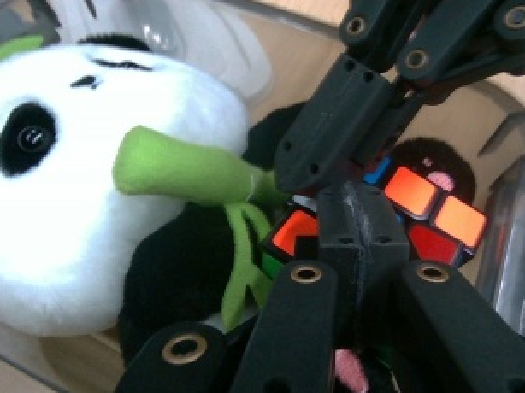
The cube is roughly 15 mm across.
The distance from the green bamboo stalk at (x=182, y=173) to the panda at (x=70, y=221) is 48 mm.
